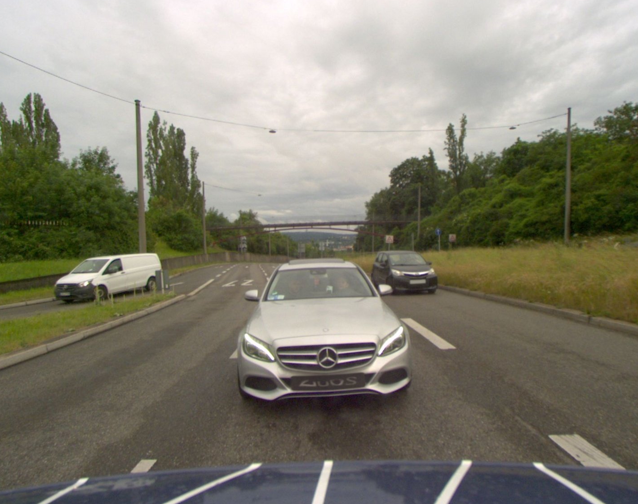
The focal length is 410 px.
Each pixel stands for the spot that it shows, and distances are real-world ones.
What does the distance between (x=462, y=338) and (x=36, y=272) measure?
2295 centimetres

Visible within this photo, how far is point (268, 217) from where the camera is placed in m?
75.3

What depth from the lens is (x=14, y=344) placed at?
7.73 meters

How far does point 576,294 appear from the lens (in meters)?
8.50

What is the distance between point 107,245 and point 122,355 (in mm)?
26282

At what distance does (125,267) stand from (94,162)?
20.0m

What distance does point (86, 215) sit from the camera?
29.3 metres

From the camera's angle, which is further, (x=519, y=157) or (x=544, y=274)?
(x=519, y=157)

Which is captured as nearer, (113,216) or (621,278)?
(621,278)

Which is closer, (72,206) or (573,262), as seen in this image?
(573,262)

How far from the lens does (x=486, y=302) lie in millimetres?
12066

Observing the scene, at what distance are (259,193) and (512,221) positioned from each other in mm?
34527

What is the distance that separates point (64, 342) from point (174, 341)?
6.49ft

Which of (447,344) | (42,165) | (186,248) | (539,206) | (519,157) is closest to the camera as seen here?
(447,344)

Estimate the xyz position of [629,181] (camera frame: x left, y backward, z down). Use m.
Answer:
(-22.66, -29.23, -5.10)

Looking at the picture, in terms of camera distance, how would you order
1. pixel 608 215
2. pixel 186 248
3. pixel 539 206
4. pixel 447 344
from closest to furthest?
pixel 447 344, pixel 608 215, pixel 539 206, pixel 186 248

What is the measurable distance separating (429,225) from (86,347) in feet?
203

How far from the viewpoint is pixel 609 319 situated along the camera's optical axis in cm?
768

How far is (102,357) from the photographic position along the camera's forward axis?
7.15 meters

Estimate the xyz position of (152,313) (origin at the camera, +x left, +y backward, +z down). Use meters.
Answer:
(4.75, -11.85, 1.77)

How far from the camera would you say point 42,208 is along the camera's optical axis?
28.6 meters

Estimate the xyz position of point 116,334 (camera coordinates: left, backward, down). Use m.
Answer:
(4.59, -9.39, 1.87)

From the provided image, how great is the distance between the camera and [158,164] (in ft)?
228
